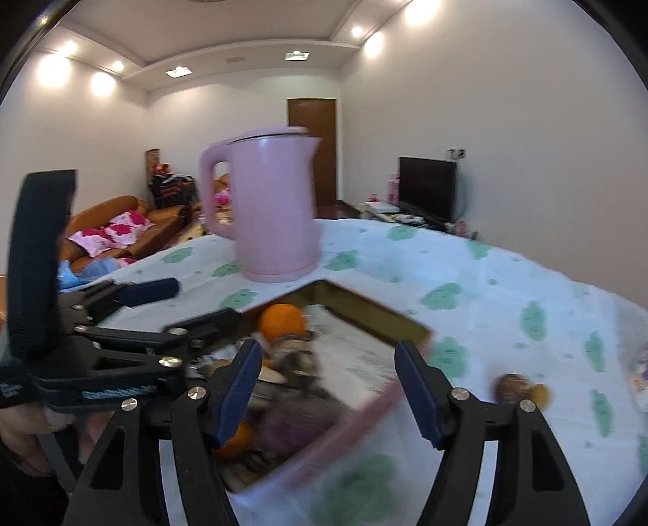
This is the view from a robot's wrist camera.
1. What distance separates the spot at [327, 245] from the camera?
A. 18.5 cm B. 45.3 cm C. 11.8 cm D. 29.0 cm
B. 45.3 cm
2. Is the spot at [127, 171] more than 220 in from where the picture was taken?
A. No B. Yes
A. No
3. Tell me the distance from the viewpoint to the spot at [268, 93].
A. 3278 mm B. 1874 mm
A. 3278 mm
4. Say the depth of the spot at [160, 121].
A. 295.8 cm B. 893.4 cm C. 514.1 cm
A. 295.8 cm
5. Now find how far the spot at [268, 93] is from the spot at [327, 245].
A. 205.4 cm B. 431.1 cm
B. 431.1 cm
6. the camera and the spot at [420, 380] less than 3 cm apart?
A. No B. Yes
A. No
